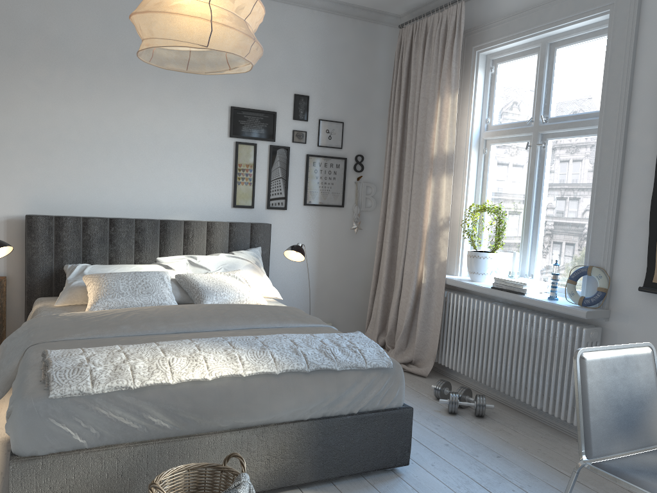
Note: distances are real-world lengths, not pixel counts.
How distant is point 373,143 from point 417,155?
0.74 metres

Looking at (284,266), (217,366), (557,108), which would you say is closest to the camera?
(217,366)

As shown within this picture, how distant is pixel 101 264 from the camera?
3881 millimetres

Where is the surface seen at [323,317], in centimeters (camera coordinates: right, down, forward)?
(-5, 52, 487)

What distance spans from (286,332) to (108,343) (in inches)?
34.5

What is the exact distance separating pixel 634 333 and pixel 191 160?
10.2 feet

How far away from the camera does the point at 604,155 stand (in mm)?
3085

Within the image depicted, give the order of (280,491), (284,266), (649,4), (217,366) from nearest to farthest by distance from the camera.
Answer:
(217,366) < (280,491) < (649,4) < (284,266)

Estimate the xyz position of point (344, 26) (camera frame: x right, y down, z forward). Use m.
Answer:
(0.13, -1.88, 4.65)

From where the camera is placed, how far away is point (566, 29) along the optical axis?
11.2 ft

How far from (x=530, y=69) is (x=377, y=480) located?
2767 mm

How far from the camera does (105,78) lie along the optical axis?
12.8 feet

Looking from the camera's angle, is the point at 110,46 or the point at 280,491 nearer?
the point at 280,491

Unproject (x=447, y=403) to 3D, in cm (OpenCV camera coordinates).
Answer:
(73, 90, 349)

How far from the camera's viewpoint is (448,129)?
394 centimetres

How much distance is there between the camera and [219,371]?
2.24m

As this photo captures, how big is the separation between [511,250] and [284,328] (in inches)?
69.0

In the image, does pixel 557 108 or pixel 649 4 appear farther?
pixel 557 108

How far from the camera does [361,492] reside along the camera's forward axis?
247cm

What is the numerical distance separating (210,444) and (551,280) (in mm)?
2146

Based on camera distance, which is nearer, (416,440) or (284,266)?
(416,440)

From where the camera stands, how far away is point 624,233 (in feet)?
9.83

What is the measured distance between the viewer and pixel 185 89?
4.15 metres
